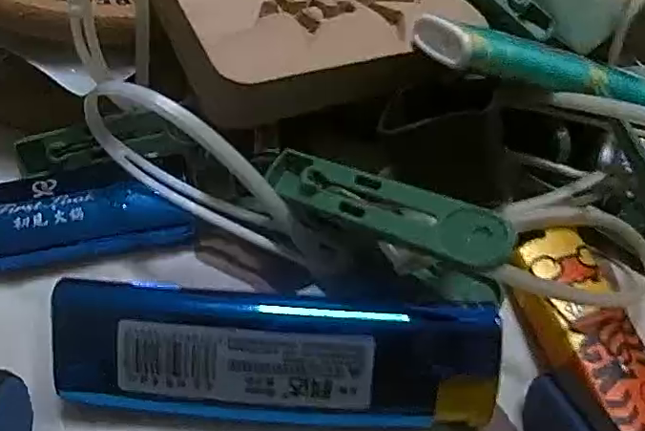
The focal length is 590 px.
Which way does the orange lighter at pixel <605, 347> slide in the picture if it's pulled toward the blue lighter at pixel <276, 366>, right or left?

left

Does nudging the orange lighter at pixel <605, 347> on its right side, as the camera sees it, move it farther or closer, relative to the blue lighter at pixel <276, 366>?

closer

